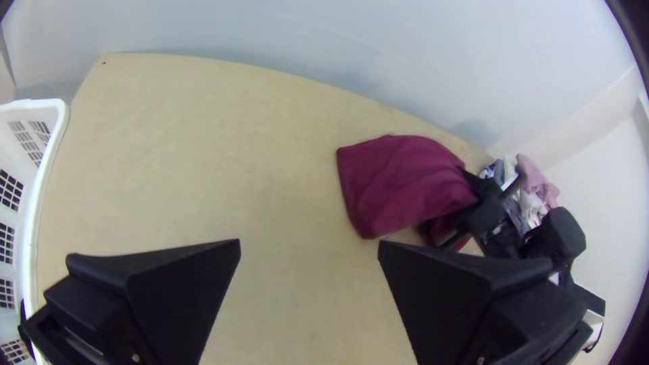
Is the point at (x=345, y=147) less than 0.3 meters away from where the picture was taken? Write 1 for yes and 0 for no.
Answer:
0
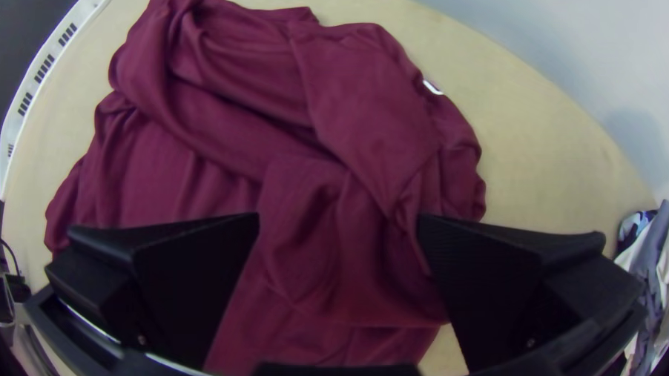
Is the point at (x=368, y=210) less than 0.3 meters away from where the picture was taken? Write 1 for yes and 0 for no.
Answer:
1
